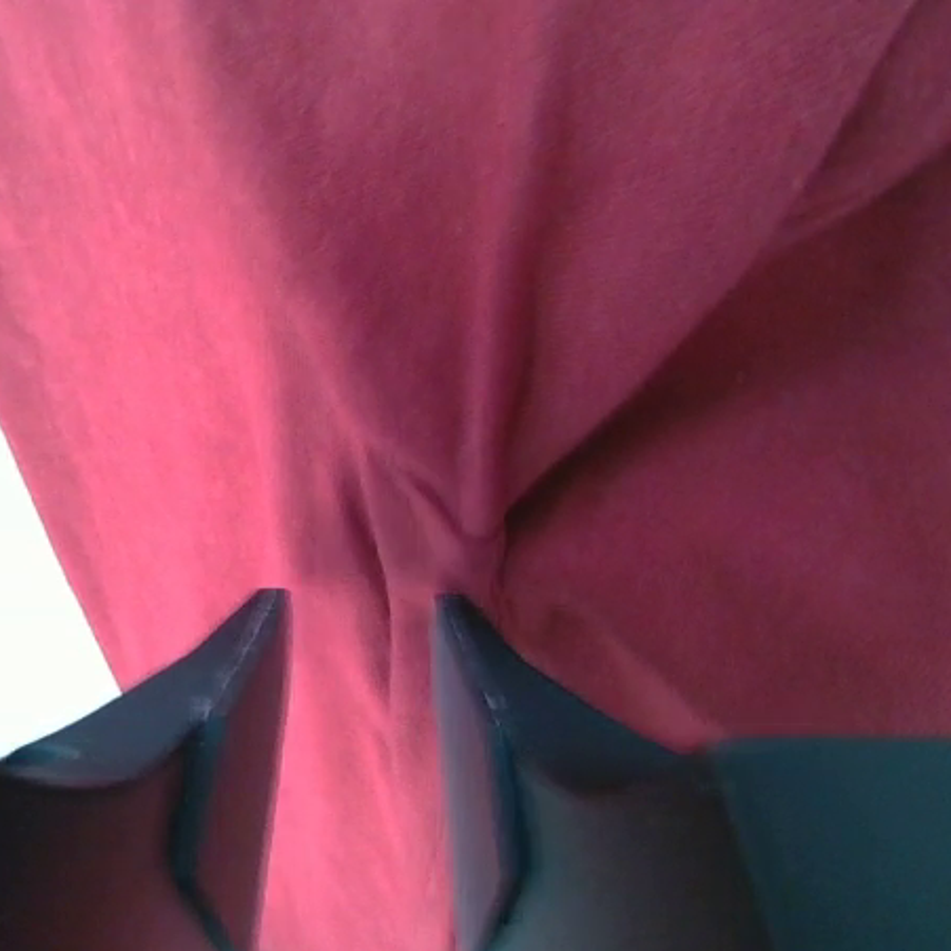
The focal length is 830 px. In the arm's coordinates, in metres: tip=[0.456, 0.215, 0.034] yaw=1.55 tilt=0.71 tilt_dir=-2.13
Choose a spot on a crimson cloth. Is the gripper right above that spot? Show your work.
Crimson cloth: at (538, 254)
Spot straight below the gripper: (377, 588)
Error right in the picture ≈ 0.025 m
Error up in the picture ≈ 0.065 m
Picture right, in the arm's axes = (cos(yaw), sin(yaw)) = (cos(1.55), sin(1.55)) = (0.021, 1.000)
Picture up, in the arm's axes = (-sin(yaw), cos(yaw)) = (-1.000, 0.021)
Move = error right × picture right + error up × picture up = 0.025 × (0.021, 1.000) + 0.065 × (-1.000, 0.021) = (-0.064, 0.026) m
Target = tip + move = (0.456, 0.215) + (-0.064, 0.026) = (0.392, 0.241) m
Length of the move = √((-0.064)² + 0.026²) = 0.069 m
Lined up (within 0.02 m)? 0.069 ≥ 0.02, so no
